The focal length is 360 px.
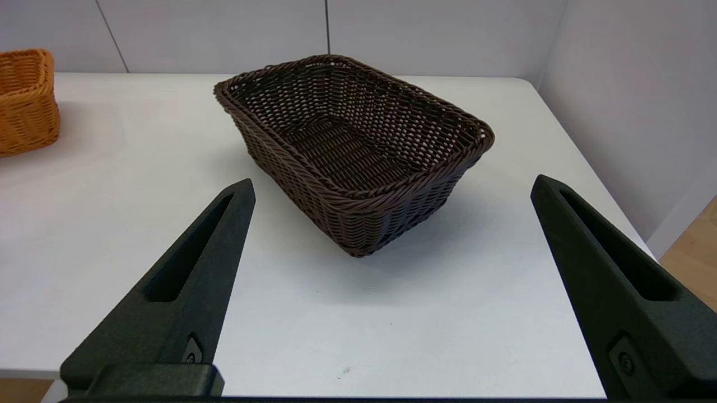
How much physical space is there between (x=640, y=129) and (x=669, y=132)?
1.61 inches

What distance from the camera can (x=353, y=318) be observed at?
29.1 cm

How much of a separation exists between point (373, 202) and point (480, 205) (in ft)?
0.571

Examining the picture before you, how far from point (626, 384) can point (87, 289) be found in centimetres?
38.2

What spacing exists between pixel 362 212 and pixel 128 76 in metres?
0.651

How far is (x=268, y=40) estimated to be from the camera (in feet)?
2.076

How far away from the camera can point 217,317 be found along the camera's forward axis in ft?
0.296

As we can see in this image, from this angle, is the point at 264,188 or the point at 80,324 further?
the point at 264,188

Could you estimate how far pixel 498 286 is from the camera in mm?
311

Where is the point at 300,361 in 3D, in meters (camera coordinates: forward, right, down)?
(0.265, -0.043, 0.116)

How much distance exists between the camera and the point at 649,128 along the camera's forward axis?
0.395 meters

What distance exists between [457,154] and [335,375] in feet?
0.661

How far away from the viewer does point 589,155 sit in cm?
50.1

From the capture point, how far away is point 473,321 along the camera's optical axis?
287mm

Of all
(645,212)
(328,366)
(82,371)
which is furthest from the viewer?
(645,212)

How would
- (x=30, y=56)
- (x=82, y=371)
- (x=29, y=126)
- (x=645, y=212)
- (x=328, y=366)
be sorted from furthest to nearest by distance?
(x=30, y=56)
(x=29, y=126)
(x=645, y=212)
(x=328, y=366)
(x=82, y=371)

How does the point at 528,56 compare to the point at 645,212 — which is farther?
the point at 528,56

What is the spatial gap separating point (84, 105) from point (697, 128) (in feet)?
2.675

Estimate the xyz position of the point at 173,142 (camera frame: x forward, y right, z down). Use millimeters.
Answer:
(498, -257, -85)

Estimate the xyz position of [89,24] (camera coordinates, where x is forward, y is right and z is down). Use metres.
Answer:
(0.636, -0.476, -0.317)

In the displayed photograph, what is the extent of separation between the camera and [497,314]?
0.291m

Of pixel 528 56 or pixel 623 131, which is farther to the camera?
pixel 528 56

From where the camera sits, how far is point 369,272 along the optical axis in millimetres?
325
